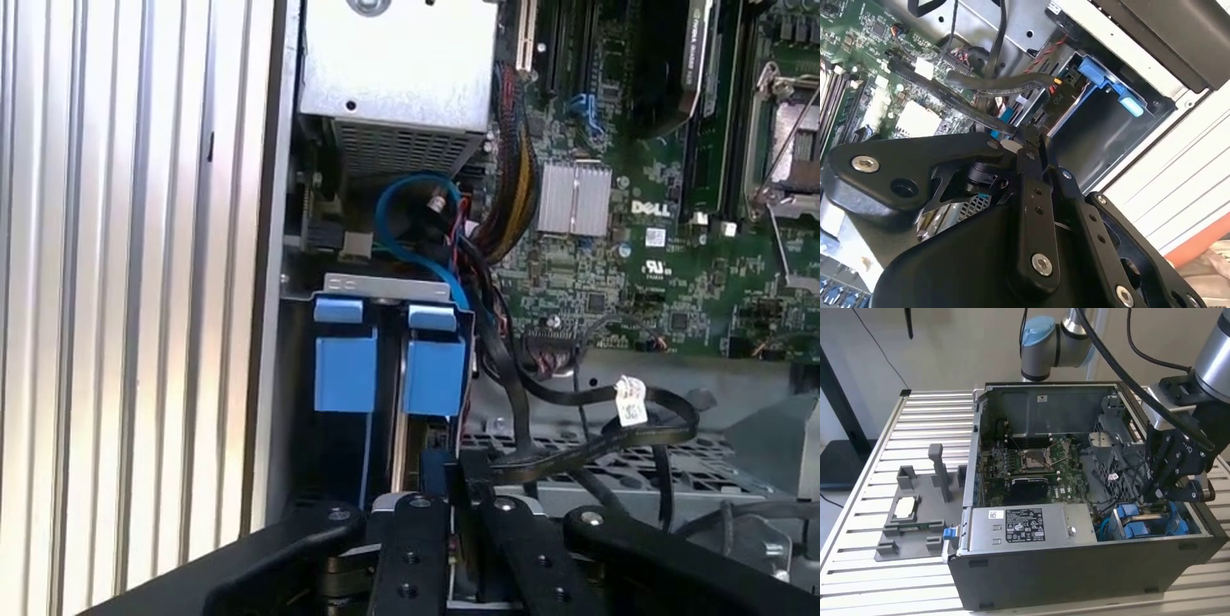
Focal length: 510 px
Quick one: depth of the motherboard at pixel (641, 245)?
about 32.3 centimetres
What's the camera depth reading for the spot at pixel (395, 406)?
about 19.0 centimetres
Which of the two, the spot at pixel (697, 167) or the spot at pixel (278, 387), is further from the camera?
the spot at pixel (697, 167)
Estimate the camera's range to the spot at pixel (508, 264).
about 31.7 centimetres
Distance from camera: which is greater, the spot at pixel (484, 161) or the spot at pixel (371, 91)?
the spot at pixel (484, 161)
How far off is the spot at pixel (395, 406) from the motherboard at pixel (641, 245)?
about 21.7 centimetres
